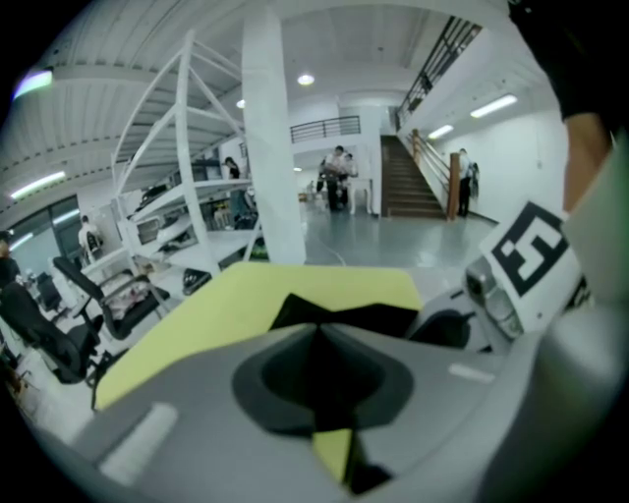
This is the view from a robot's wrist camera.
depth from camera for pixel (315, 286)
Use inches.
15.3 inches

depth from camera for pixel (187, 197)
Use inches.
21.0 inches

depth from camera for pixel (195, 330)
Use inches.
10.5 inches

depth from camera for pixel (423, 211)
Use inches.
95.9 inches

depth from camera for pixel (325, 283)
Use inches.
15.5 inches

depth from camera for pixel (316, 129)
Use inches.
200.4 inches

